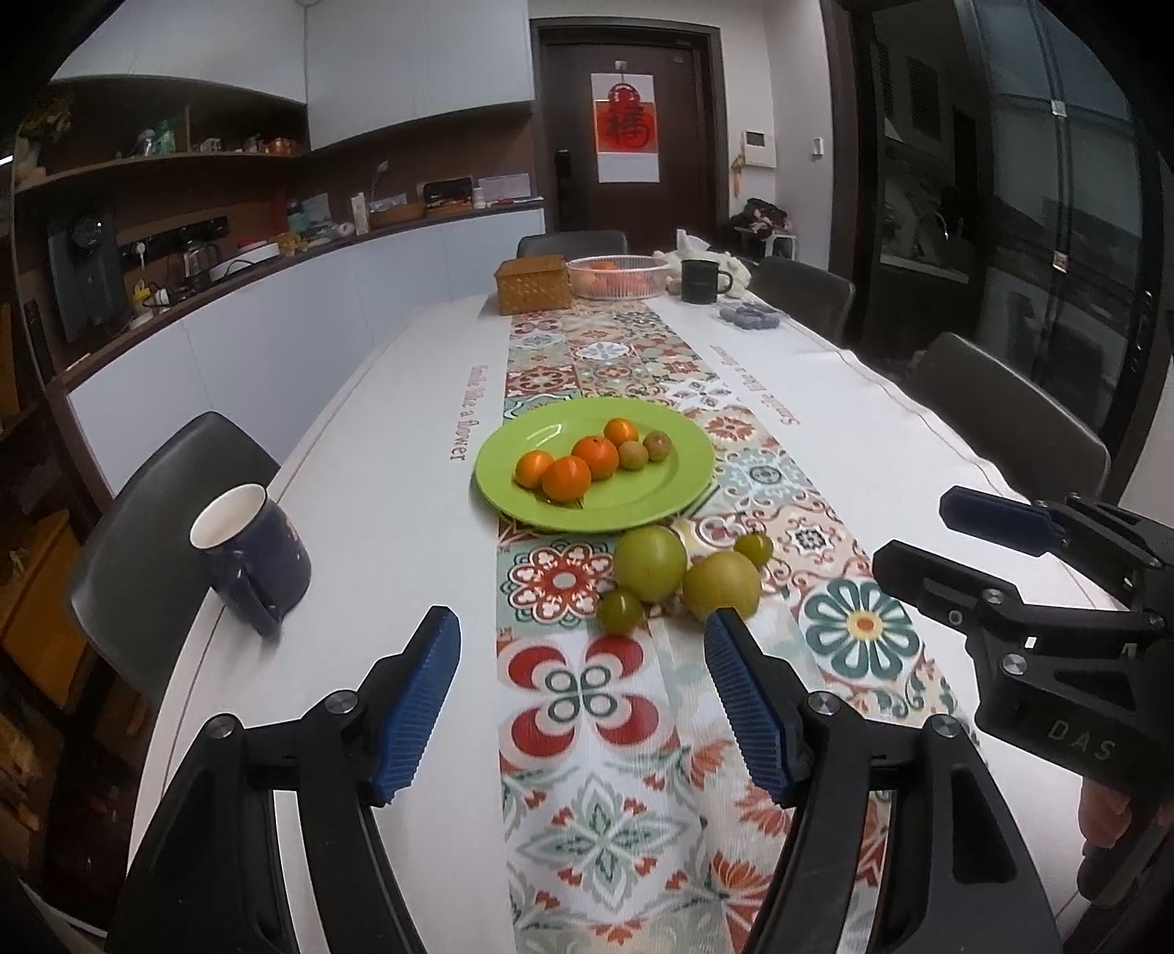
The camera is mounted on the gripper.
> How wide is the big green fruit at <650, 561> from the gripper's point of view?
45 mm.
> What's the 3D distance the big green fruit at <650, 561> to the green plate at <633, 498>?
114 mm.
> Which of these two is further from the camera: the black mug at <258, 561>, the green plate at <633, 498>?
The green plate.
